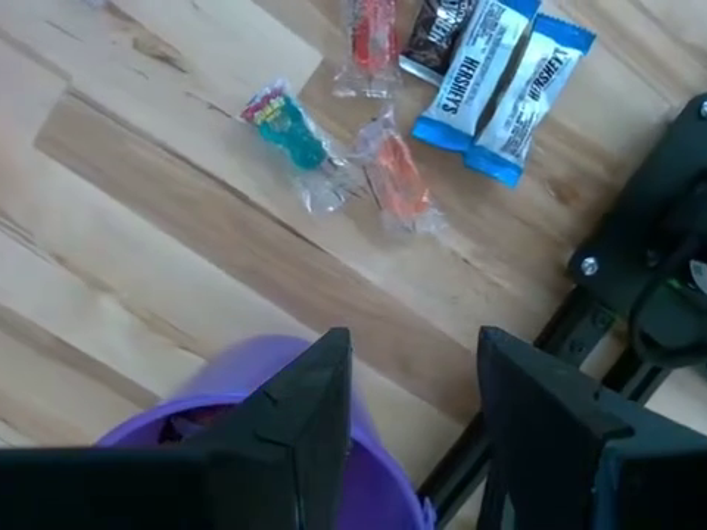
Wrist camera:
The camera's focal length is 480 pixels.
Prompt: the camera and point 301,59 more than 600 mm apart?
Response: no

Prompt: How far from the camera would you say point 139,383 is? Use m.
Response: Point 139,383 sits about 0.29 m away.

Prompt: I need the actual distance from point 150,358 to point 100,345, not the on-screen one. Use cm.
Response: The distance is about 3 cm.

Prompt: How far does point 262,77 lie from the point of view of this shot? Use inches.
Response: It's about 10 in away.

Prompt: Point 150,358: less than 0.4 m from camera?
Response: yes

